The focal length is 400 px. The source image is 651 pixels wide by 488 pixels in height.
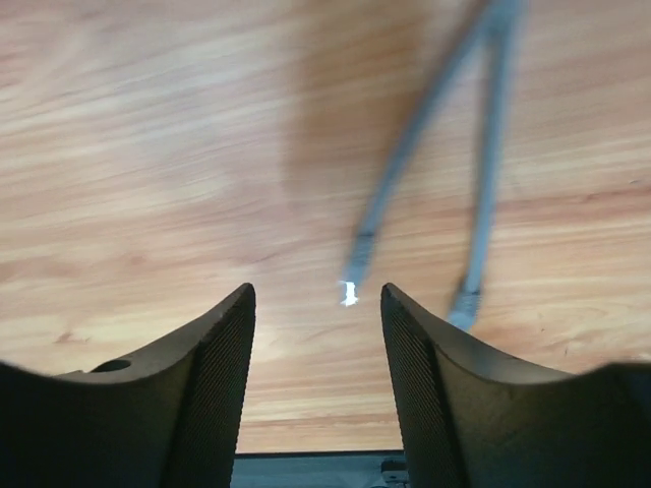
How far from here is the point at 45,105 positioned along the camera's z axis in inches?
5.80

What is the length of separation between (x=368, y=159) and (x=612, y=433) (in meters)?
0.13

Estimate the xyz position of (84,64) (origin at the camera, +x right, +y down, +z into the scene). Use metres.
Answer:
(-0.082, -0.062, 0.136)

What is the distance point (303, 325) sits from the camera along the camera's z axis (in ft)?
0.75

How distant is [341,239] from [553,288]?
109 millimetres

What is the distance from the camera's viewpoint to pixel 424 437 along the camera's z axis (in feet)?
0.29

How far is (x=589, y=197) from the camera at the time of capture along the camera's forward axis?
0.16 m

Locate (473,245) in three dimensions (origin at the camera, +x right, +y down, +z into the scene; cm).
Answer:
(6.8, 0.1, 17.6)

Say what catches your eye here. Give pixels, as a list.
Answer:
- loose grey cable (485, 173)

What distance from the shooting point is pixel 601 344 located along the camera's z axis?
220 mm

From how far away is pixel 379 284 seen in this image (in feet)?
0.66

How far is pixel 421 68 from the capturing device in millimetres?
128

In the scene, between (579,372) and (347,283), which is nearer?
(347,283)

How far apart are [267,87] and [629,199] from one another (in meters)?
0.15

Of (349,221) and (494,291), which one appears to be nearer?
(349,221)

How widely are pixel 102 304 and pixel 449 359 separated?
21.6 cm

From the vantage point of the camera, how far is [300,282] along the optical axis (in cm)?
20.4

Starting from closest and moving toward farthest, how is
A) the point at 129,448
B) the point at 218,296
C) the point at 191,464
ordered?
the point at 129,448, the point at 191,464, the point at 218,296
